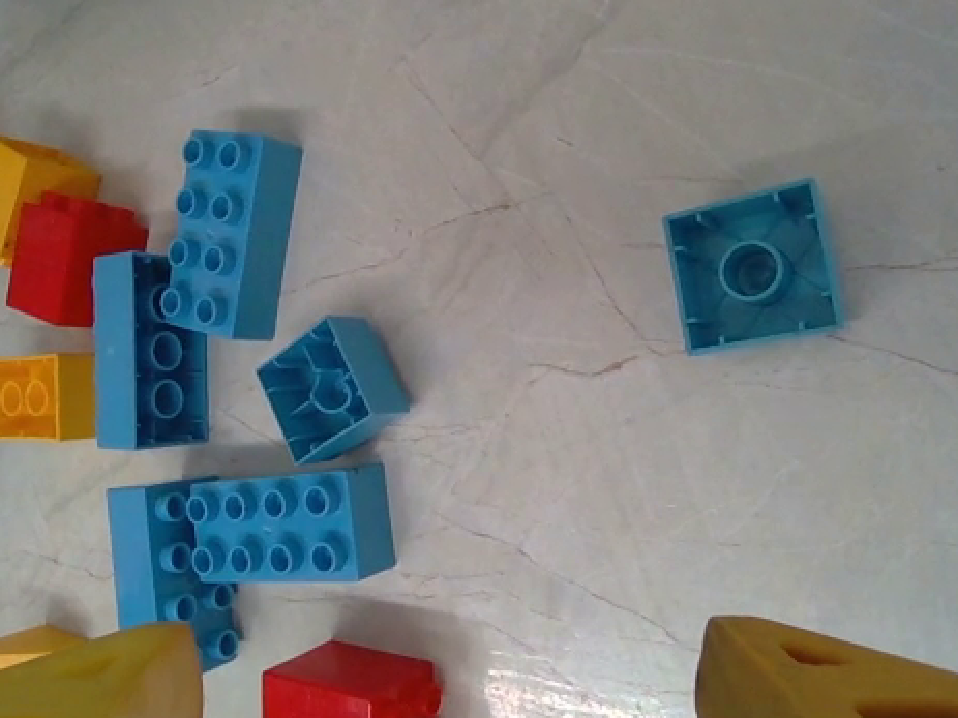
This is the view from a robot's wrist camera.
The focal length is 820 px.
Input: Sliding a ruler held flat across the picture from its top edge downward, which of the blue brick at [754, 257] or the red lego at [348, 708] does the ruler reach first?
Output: The blue brick.
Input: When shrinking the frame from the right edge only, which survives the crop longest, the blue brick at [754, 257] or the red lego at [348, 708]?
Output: The red lego.
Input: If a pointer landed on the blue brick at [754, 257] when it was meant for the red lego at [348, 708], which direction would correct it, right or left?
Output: Left.
